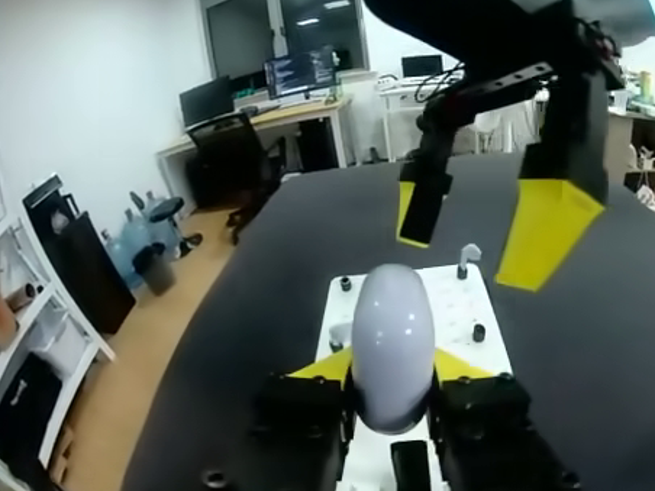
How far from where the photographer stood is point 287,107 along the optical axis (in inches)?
87.55

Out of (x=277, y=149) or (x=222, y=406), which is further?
(x=277, y=149)

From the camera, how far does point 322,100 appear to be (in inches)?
86.12

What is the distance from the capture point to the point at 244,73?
2741 mm

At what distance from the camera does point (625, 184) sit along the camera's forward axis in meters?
1.027

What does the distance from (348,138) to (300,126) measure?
0.482 meters

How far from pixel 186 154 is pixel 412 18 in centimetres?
302.5

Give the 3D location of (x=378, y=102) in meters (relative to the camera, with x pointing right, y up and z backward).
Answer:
(0.410, 1.256, -2.437)

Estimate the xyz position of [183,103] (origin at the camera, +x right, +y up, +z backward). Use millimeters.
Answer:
(-1426, 1282, -2429)

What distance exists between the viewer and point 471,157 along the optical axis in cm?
57.5

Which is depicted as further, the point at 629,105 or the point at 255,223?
the point at 629,105

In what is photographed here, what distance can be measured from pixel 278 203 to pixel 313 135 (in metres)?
1.819

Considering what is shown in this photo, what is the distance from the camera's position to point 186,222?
271.5cm

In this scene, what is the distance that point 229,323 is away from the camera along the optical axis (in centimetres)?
32.7

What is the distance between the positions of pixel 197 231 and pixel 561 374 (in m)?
2.662

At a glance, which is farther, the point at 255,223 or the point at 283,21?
the point at 283,21

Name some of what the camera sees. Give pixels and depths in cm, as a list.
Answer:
- closed case (391, 341): 7.1 cm

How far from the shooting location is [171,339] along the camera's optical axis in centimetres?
143.4
